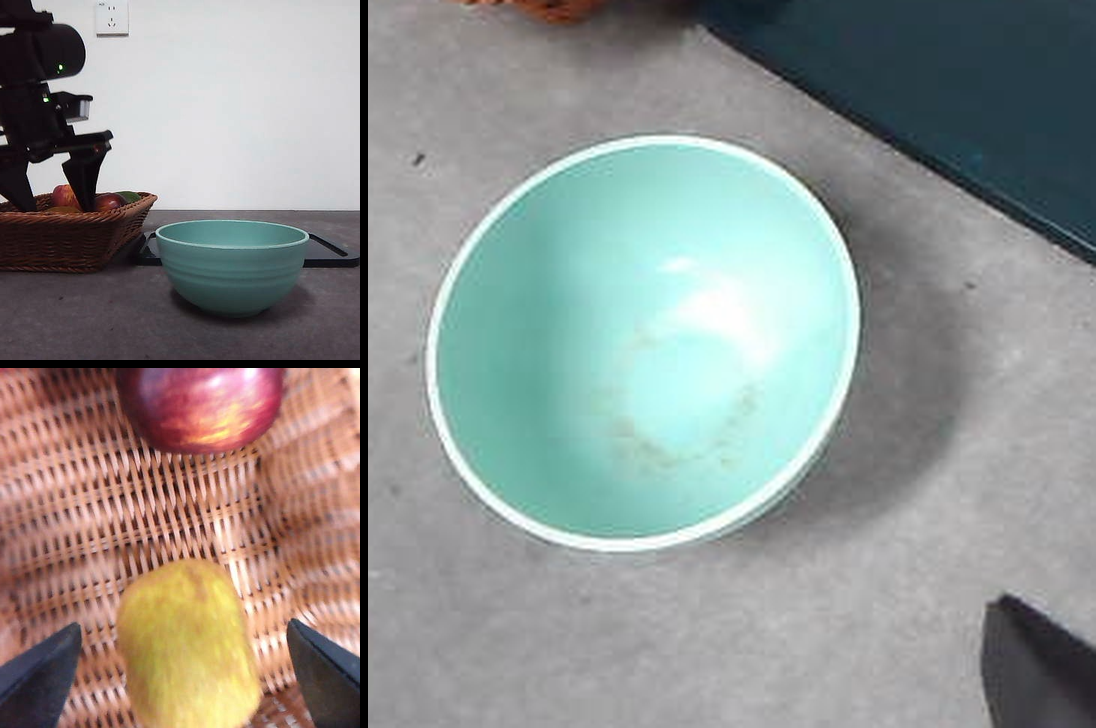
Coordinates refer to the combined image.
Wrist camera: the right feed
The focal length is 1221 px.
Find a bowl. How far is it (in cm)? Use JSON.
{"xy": [640, 343], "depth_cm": 38.3}
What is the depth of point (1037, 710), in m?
0.106
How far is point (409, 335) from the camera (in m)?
0.409
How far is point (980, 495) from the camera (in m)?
0.342
